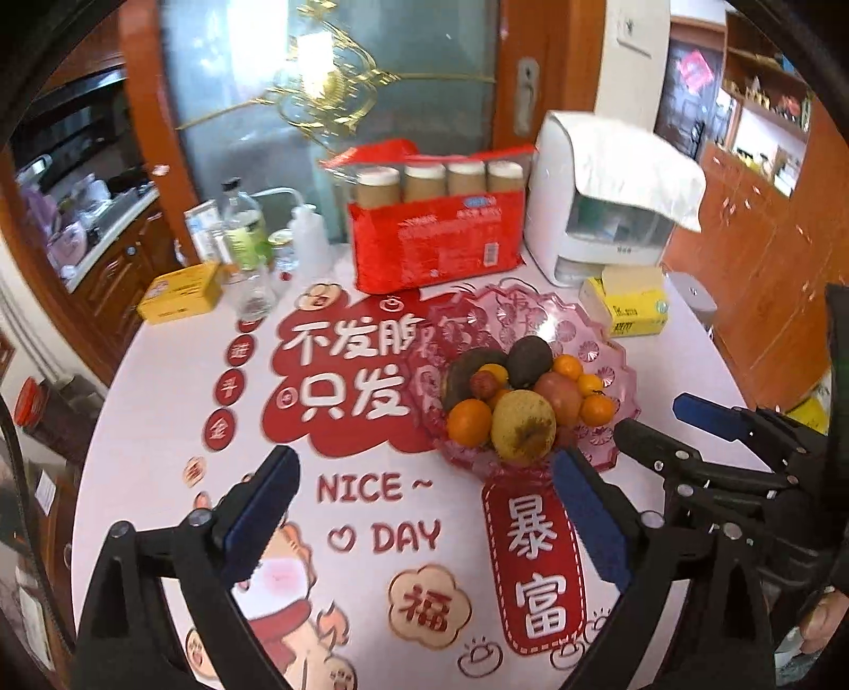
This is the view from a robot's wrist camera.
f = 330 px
- Which object is physically narrower, the yellow-brown pear or the orange at (468, 420)?
[A] the yellow-brown pear
[B] the orange
- [B] the orange
- Would the red apple need to be nudged right or left to be horizontally centred in the image?
[A] right
[B] left
- [B] left
- the move from the dark avocado at (529, 354) to the red apple at (559, 396) in camera left/right, up/down, forward/back?
[A] left 2.1 cm, down 4.4 cm and back 4.2 cm
[B] right 2.1 cm, up 4.4 cm and back 4.2 cm
[C] right 2.1 cm, down 4.4 cm and back 4.2 cm
[D] left 2.1 cm, up 4.4 cm and back 4.2 cm
- [C] right 2.1 cm, down 4.4 cm and back 4.2 cm
